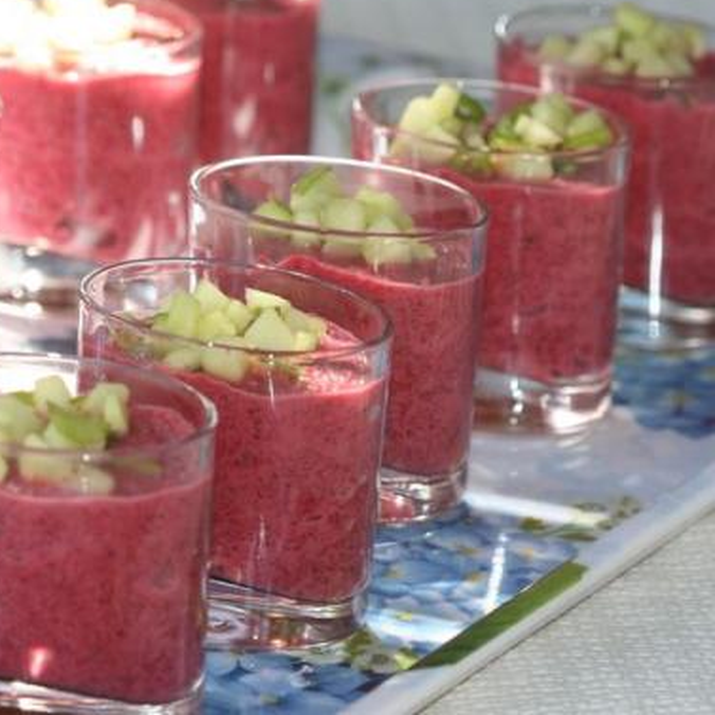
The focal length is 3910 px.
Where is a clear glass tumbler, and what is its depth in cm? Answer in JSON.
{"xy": [270, 440], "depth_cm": 74.6}
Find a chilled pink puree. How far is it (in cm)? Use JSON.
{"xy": [54, 577], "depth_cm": 69.6}
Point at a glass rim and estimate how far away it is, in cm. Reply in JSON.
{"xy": [57, 363], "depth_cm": 72.8}
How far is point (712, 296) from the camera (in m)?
0.966
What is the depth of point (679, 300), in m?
0.967
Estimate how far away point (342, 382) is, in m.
0.750
